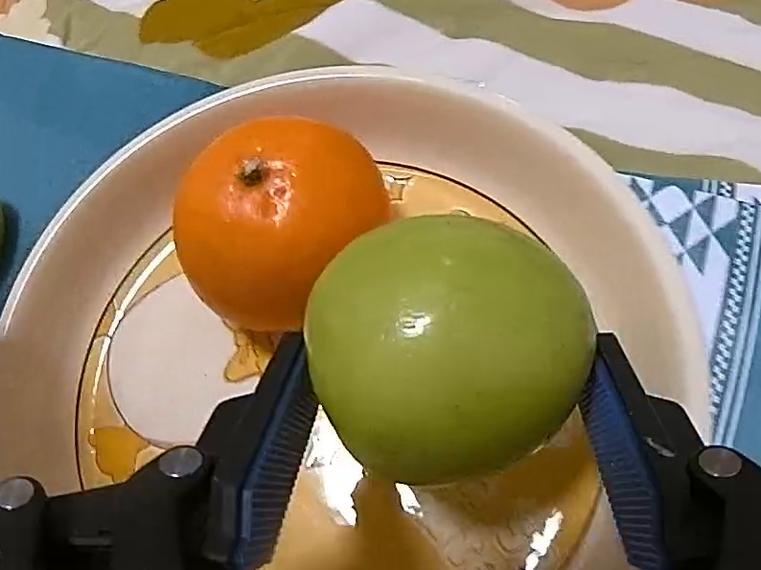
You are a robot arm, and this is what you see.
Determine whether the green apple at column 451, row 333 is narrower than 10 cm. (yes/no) Yes.
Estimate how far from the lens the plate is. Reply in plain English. The plate sits about 18.3 cm away.
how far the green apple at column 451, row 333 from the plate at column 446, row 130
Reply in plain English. Roughly 10.3 cm in a straight line.
